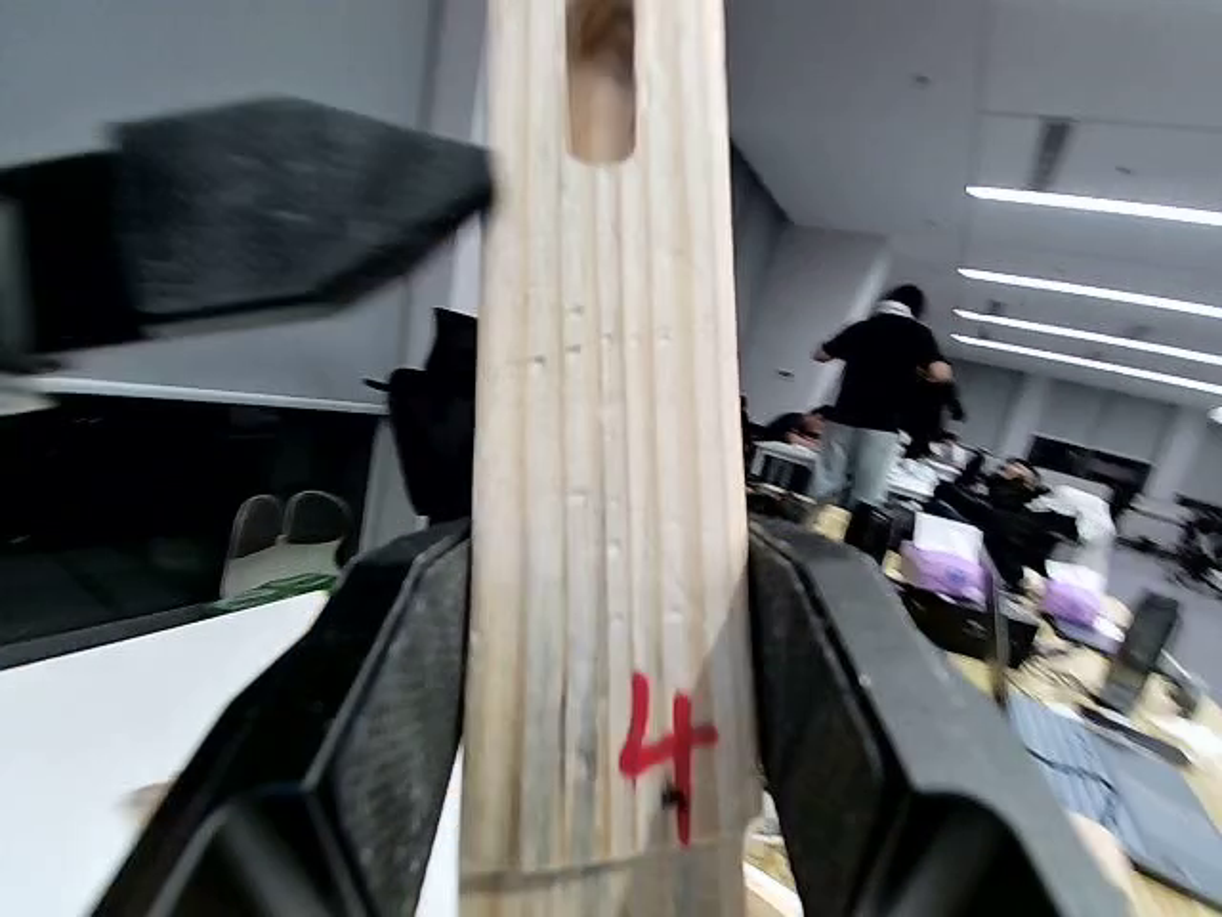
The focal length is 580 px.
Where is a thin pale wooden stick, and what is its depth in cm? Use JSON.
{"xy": [608, 591], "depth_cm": 8.0}
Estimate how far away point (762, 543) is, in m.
0.082
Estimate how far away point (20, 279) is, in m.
0.079
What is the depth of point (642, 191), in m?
0.090
